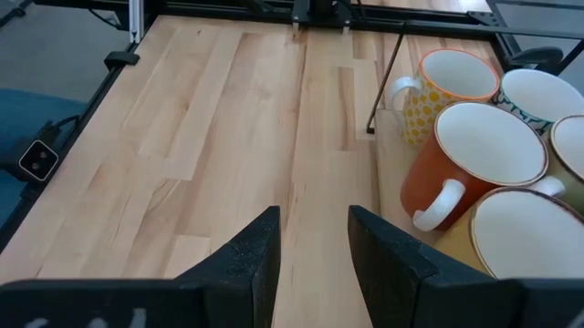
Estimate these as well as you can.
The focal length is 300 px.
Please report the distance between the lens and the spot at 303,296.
33.4 cm
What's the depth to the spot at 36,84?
137.0 cm
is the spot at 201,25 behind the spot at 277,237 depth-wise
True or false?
True
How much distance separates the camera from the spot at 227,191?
40.6 cm
